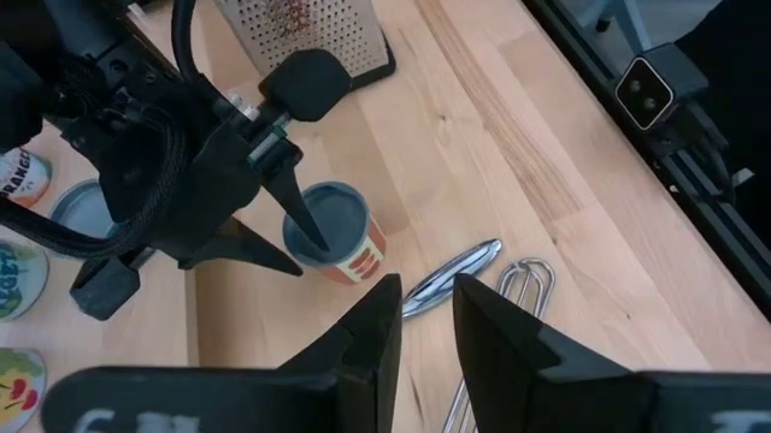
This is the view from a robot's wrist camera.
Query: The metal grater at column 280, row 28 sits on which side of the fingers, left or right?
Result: left
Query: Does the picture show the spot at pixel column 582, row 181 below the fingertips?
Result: no
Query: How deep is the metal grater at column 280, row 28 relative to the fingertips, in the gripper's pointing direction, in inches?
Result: 10.0
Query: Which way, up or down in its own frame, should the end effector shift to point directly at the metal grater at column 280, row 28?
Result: up
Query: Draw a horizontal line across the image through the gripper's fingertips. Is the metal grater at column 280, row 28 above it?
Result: yes
